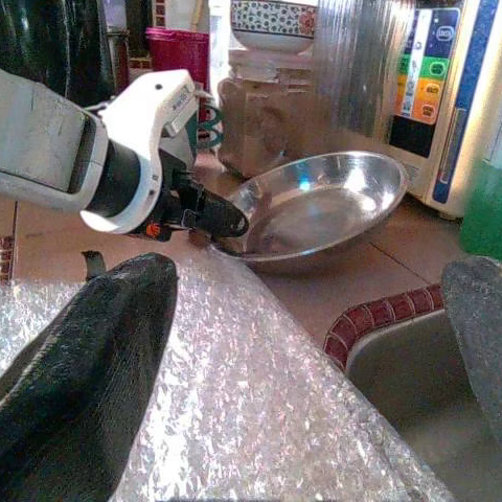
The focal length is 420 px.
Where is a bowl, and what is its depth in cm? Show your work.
Pixel: (265, 25)
Edge pixels: (231, 21), (314, 29)
Size in the image = sqrt((314 - 231)**2 + (29 - 21)**2) = 83 px
True size ~ 9.0 cm
Depth = focal length * true size / size in the image = 420 * 9.0 / 83 = 45.5 cm
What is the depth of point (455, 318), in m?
0.095
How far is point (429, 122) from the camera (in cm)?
41.3
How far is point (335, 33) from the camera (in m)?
0.423
